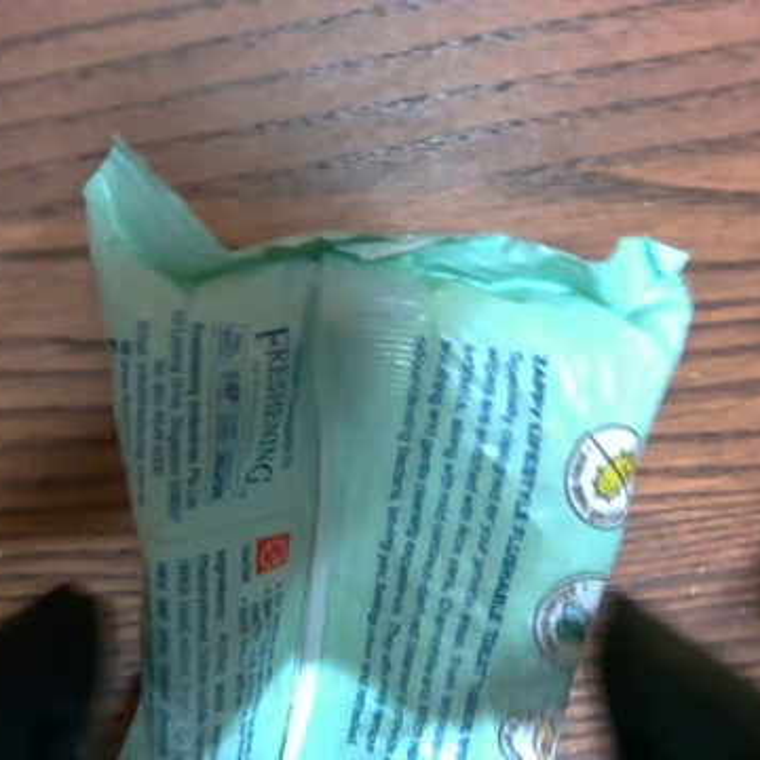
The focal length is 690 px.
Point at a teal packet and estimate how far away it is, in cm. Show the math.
Position in the image: (389, 391)
Opposite edges: (123, 451), (640, 451)
Apparent size = 640 - 123 = 517 px
Actual size ~ 6.5 cm
Depth = focal length * actual size / apparent size = 690 * 6.5 / 517 = 8.7 cm
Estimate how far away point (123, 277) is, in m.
0.078
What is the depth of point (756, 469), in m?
0.122
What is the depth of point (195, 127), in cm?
10.5
